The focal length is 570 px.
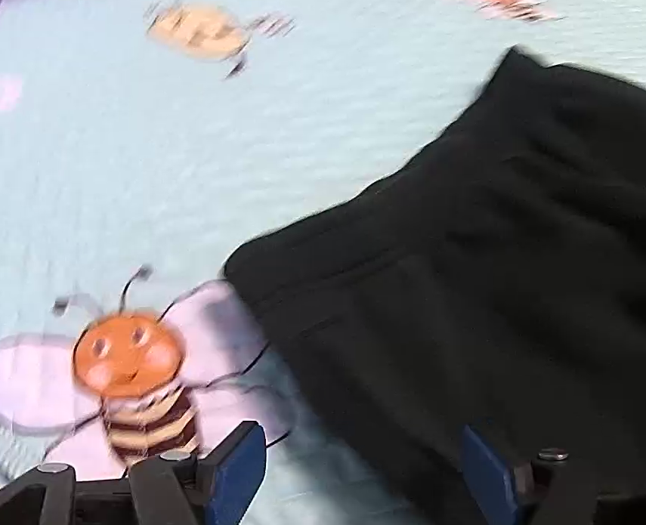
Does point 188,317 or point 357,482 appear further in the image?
point 188,317

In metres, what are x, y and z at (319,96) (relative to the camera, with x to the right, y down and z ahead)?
(-0.003, -0.116, 0.382)

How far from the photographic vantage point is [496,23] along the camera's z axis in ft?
1.679

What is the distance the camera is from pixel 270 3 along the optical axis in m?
0.486

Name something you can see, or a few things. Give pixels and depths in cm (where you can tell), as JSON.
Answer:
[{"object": "bee-print bedspread", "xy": [85, 146], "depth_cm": 32.5}, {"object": "black trousers", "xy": [598, 267]}]

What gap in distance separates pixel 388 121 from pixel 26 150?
0.239 m

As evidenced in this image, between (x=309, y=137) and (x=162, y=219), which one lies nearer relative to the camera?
(x=162, y=219)

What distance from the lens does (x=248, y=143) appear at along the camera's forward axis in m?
0.339

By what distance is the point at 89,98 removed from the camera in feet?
1.186

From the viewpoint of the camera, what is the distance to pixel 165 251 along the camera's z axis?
27.2 centimetres

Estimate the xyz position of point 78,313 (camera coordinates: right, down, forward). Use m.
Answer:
(-0.114, 0.022, 0.243)

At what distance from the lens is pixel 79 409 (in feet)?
0.692

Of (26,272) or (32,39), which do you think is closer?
(26,272)

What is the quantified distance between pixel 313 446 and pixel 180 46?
1.119 ft

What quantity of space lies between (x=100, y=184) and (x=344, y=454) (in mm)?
205

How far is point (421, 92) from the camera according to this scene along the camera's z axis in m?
0.398

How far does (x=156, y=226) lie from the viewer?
0.284 meters
